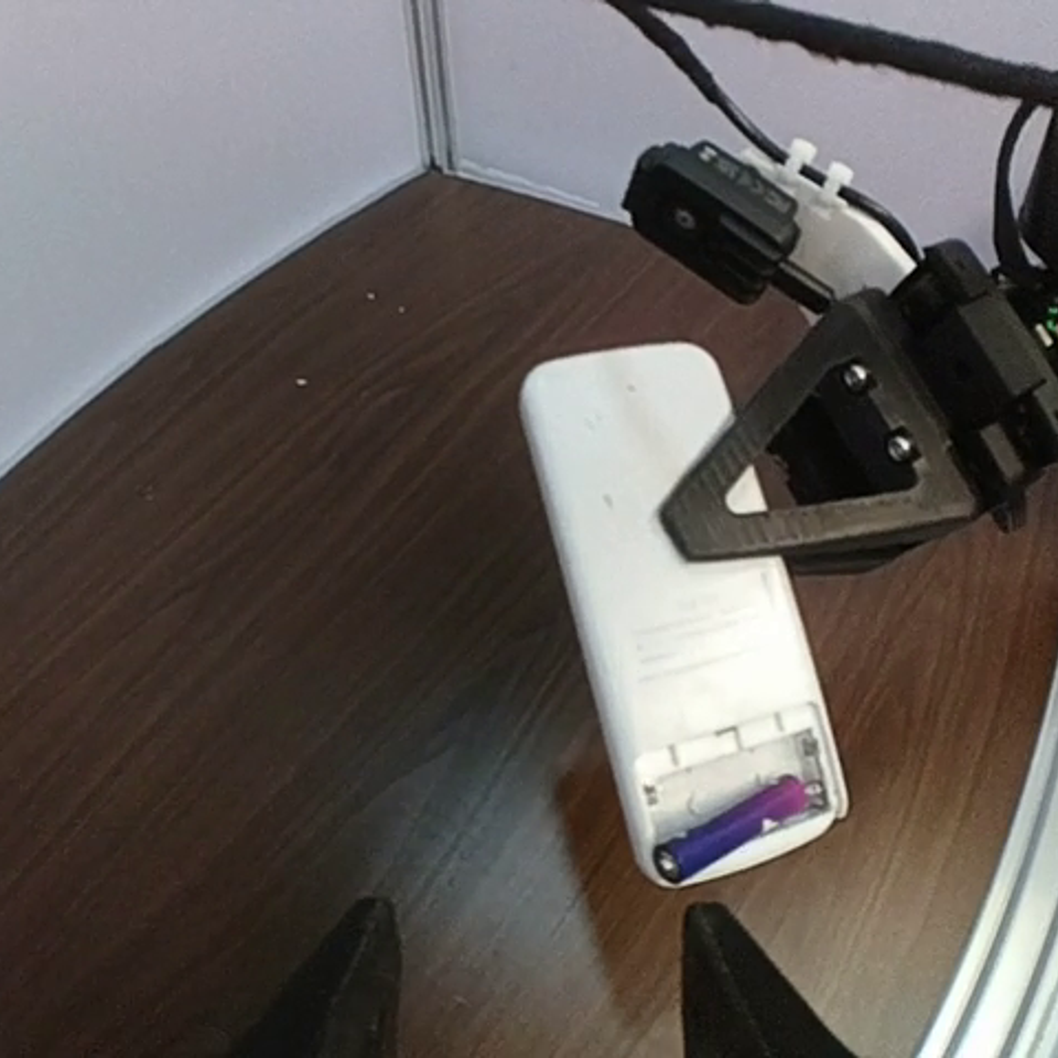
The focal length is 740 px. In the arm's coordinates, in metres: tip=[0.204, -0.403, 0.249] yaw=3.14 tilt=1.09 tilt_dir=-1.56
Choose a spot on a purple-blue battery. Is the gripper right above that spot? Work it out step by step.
Purple-blue battery: at (702, 847)
Going straight down, the gripper lands at: (554, 1013)
Offset right in the picture ≈ 0.035 m
Offset up in the picture ≈ 0.028 m
Picture right, in the arm's axes = (cos(yaw), sin(yaw)) = (cos(3.14), sin(3.14)) = (-1.000, 0.002)
Picture up, in the arm's axes = (-sin(yaw), cos(yaw)) = (-0.002, -1.000)
Move = offset right · picture right + offset up · picture up = 0.035 · (-1.000, 0.002) + 0.028 · (-0.002, -1.000) = (-0.035, -0.028) m
New position = tip + move = (0.204, -0.403) + (-0.035, -0.028) = (0.169, -0.431) m
Distance to move = √((-0.035)² + (-0.028)²) = 0.045 m
Lined up (within 0.02 m)? 0.045 ≥ 0.02, so no
